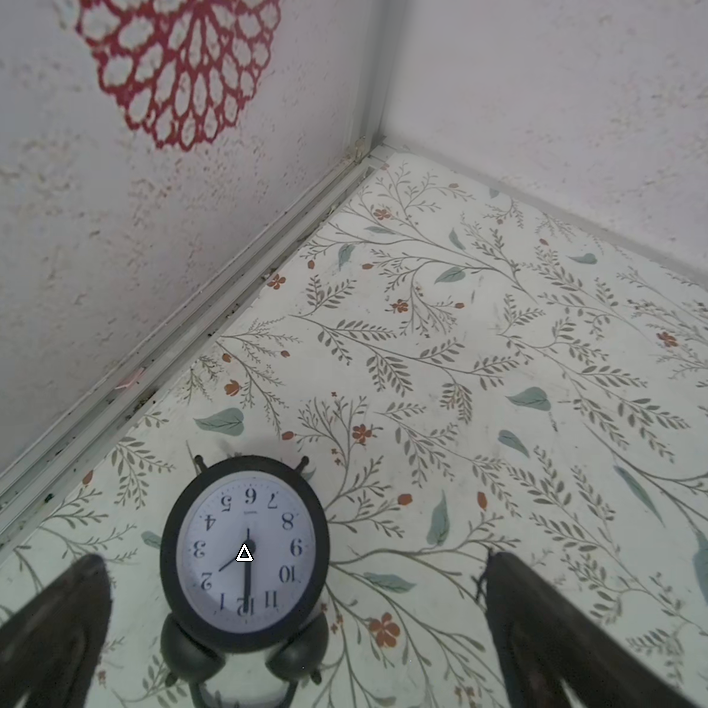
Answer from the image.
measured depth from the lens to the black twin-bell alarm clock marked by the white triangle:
207 mm
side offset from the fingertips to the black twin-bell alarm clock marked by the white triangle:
28 mm left
